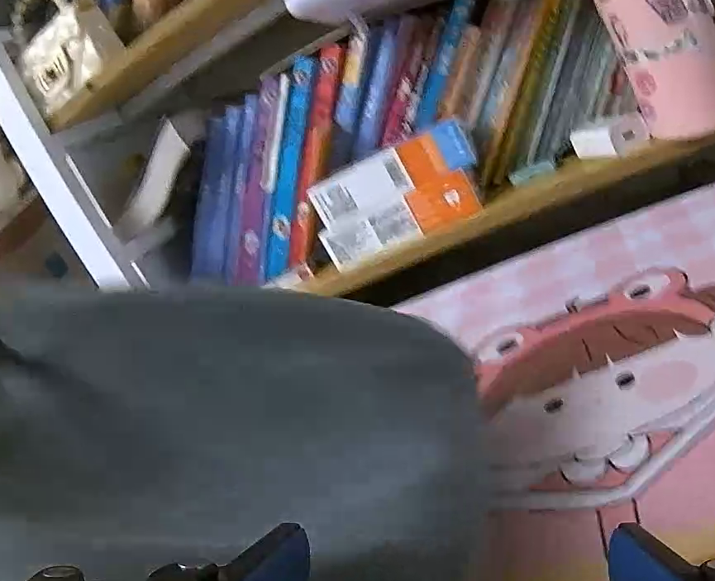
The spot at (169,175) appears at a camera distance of 599 mm.
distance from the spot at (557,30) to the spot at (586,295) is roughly 268 mm
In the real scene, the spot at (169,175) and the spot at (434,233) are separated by 275 mm, point to point.
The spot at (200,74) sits 668 mm from the camera.
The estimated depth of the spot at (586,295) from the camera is 370 mm.
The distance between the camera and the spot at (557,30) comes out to 493 mm.
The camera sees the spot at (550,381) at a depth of 308 mm.
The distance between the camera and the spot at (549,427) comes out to 273 mm.
